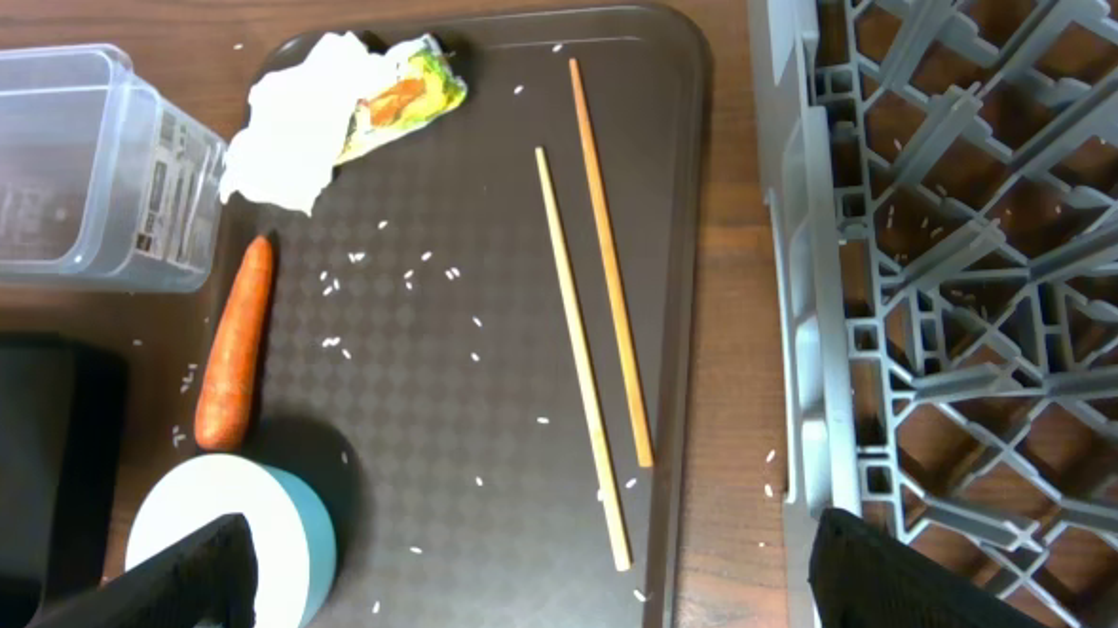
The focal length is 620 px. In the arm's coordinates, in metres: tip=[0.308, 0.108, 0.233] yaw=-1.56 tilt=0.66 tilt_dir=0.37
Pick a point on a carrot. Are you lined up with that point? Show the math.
Carrot: pixel (226, 399)
Where the gripper would land if lowered straight down: (658, 485)
Offset right in the picture ≈ -0.253 m
Offset up in the picture ≈ 0.046 m
Picture right, in the arm's axes = (cos(yaw), sin(yaw)) = (cos(-1.56), sin(-1.56)) = (0.011, -1.000)
Picture up, in the arm's axes = (-sin(yaw), cos(yaw)) = (1.000, 0.011)
Move = offset right × picture right + offset up × picture up = -0.253 × (0.011, -1.000) + 0.046 × (1.000, 0.011) = (0.043, 0.254) m
New position = tip + move = (0.308, 0.108) + (0.043, 0.254) = (0.351, 0.362) m
Length of the move = √(0.043² + 0.254²) = 0.258 m
Lined up (within 0.02 m)? 0.258 ≥ 0.02, so no
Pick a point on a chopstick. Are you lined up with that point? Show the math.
Chopstick: pixel (614, 518)
Where the gripper would land if lowered straight down: (658, 485)
Offset right in the picture ≈ -0.023 m
Offset up in the picture ≈ -0.017 m
Picture right, in the arm's axes = (cos(yaw), sin(yaw)) = (cos(-1.56), sin(-1.56)) = (0.011, -1.000)
Picture up, in the arm's axes = (-sin(yaw), cos(yaw)) = (1.000, 0.011)
Move = offset right × picture right + offset up × picture up = -0.023 × (0.011, -1.000) + (-0.017) × (1.000, 0.011) = (-0.017, 0.023) m
New position = tip + move = (0.308, 0.108) + (-0.017, 0.023) = (0.291, 0.131) m
Length of the move = √((-0.017)² + 0.023²) = 0.029 m
Lined up (within 0.02 m)? 0.029 ≥ 0.02, so no
